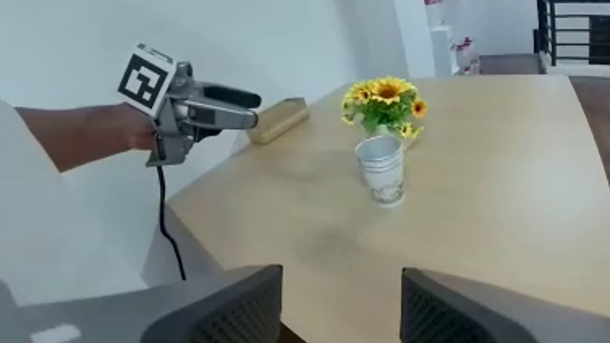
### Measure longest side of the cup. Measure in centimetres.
11.3

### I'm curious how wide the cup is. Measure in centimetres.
6.9

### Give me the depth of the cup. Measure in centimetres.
37.1

